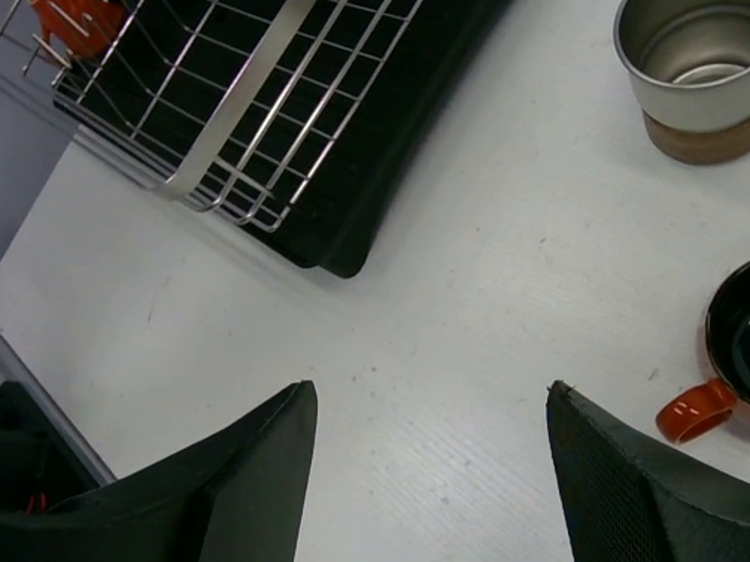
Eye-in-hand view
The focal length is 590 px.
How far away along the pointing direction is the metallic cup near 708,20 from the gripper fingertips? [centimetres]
Around 22.4cm to go.
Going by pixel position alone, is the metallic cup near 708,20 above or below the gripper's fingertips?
In the shot, the metallic cup near 708,20 is above the gripper's fingertips.
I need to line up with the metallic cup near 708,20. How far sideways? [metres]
Probably 0.143m to the right.
